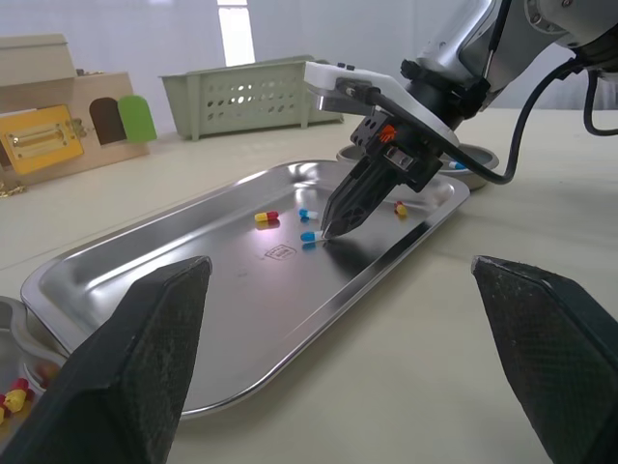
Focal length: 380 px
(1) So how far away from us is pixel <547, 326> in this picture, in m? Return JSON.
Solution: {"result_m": 0.072}
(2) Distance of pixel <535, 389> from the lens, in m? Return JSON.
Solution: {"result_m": 0.076}
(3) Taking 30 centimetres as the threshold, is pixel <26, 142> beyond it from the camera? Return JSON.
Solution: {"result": true}
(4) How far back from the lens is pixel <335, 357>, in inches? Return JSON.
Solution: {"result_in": 7.6}
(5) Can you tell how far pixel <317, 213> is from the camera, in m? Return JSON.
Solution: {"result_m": 0.359}
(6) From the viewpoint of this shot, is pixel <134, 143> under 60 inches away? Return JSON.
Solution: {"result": true}
